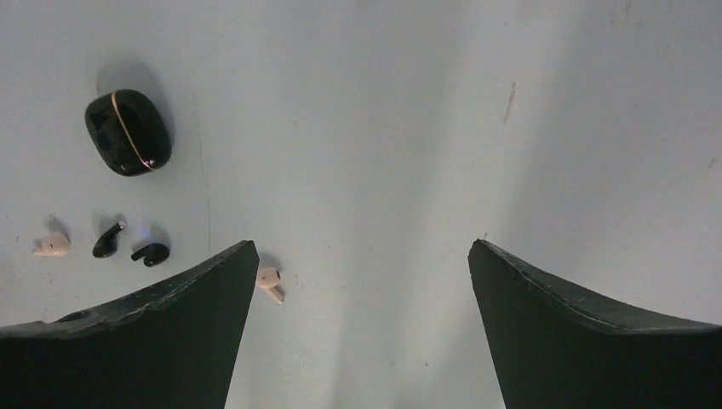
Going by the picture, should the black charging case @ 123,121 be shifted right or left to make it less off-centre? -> Right
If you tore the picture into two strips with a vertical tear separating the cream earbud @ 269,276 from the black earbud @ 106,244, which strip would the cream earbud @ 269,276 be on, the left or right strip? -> Right
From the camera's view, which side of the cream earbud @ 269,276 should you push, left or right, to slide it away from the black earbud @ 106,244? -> Left
